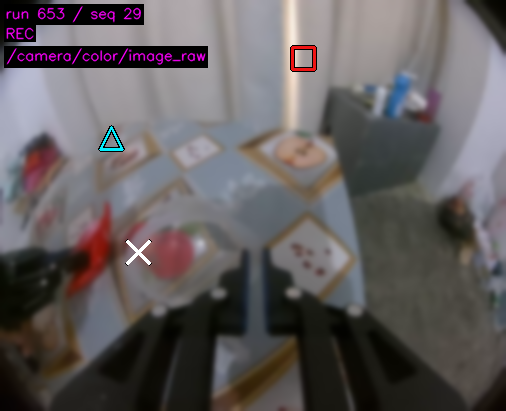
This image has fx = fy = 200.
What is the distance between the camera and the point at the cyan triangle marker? 26.4 cm
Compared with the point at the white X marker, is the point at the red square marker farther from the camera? yes
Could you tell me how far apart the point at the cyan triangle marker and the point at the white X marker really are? 27.2 cm
